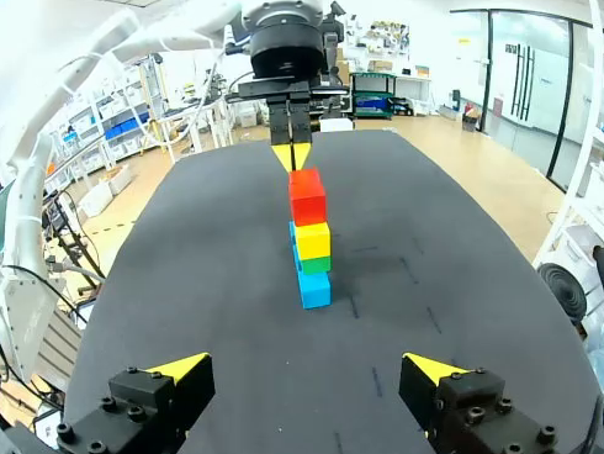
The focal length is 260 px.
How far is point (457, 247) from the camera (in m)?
0.337
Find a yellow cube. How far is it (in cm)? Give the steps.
Location: (312, 237)
Opposite edges: (310, 224), (316, 258)
Size in pixels = sqrt((316 - 310)^2 + (258 - 224)^2) = 35 px
Physical size ≈ 3.3 cm
Distance = focal length * physical size / size in pixels = 260 * 3.3 / 35 = 24.5 cm
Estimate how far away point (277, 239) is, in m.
0.368
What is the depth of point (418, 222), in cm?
38.0
